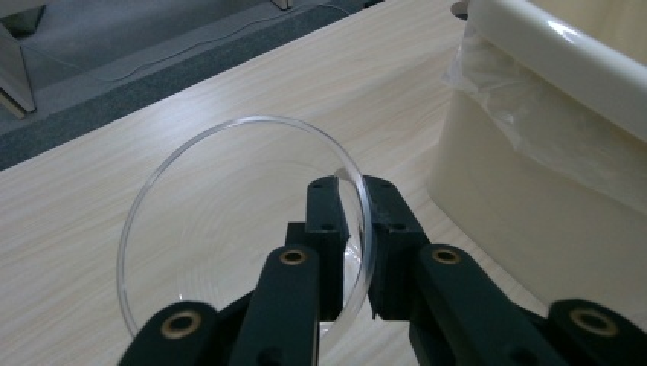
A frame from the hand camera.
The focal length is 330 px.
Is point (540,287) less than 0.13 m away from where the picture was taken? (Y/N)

N

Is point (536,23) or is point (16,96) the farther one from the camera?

That would be point (16,96).

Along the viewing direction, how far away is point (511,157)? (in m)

0.162 m, roughly.

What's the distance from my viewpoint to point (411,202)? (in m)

About 0.254 m.

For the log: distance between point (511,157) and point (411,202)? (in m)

It's about 0.099 m.

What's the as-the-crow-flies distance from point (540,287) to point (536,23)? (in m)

I get 0.157 m.

